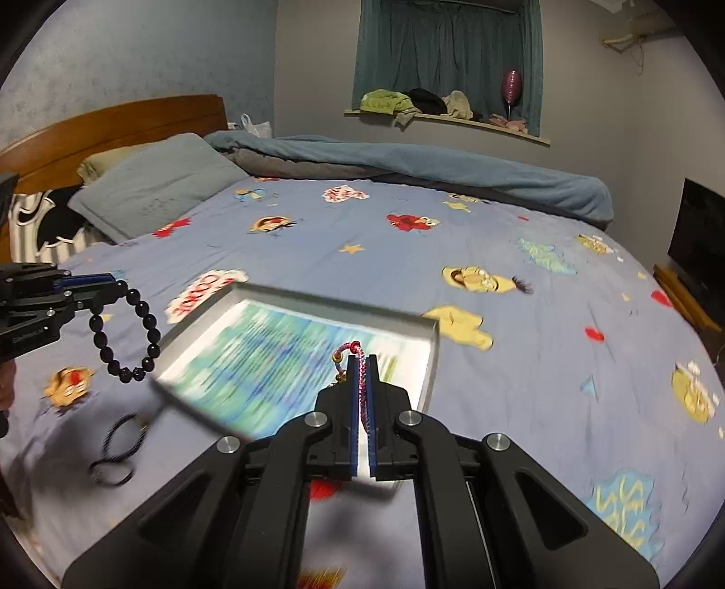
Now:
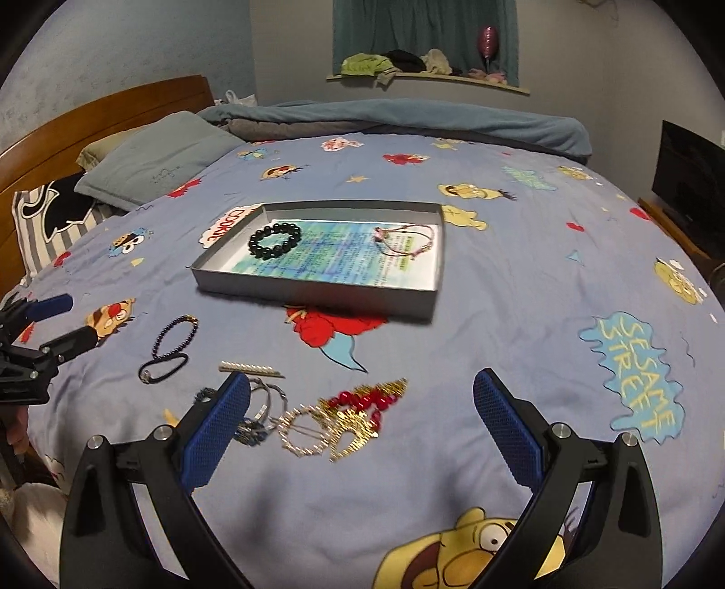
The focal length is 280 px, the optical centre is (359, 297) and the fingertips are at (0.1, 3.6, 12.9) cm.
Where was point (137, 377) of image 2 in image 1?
[88, 473]
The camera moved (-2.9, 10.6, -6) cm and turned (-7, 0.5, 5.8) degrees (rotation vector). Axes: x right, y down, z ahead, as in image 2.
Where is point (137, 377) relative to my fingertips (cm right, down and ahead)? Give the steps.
Same point in image 1: (88, 473)
Lens distortion: too large to triangulate
Depth ≈ 21.7 cm
Right of the camera ≈ -23.5 cm
Down from the camera ≈ 8.5 cm
From the fingertips = (right, down, depth) - fingertips = (-23.5, 8.5, 21.7) - (0.1, 3.6, 12.9) = (-23.6, 4.9, 8.8) cm
Would closing now pinch that exact spot? no
